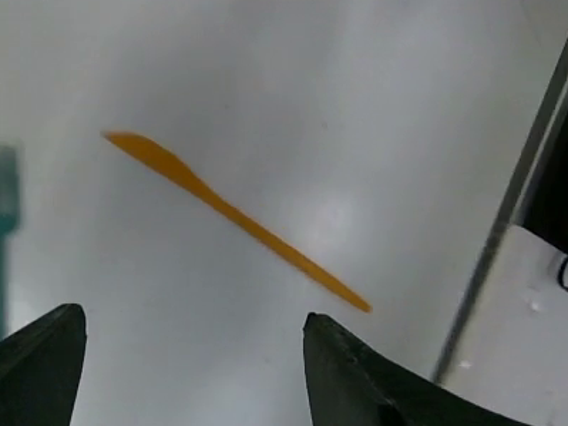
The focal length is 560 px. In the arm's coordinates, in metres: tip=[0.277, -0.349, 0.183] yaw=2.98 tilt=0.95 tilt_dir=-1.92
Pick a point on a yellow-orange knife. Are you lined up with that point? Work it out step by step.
Yellow-orange knife: at (138, 146)
Where the gripper would land if lowered vertically: (128, 300)
Error right in the image ≈ 0.004 m
Error up in the image ≈ 0.086 m
Image right, in the arm's axes = (cos(yaw), sin(yaw)) = (cos(2.98), sin(2.98)) = (-0.987, 0.161)
Image up, in the arm's axes = (-sin(yaw), cos(yaw)) = (-0.161, -0.987)
Move = error right × image right + error up × image up = 0.004 × (-0.987, 0.161) + 0.086 × (-0.161, -0.987) = (-0.018, -0.084) m
Goal = tip + move = (0.277, -0.349) + (-0.018, -0.084) = (0.259, -0.433) m
Length of the move = √((-0.018)² + (-0.084)²) = 0.086 m
Lined up (within 0.02 m)? 0.086 ≥ 0.02, so no
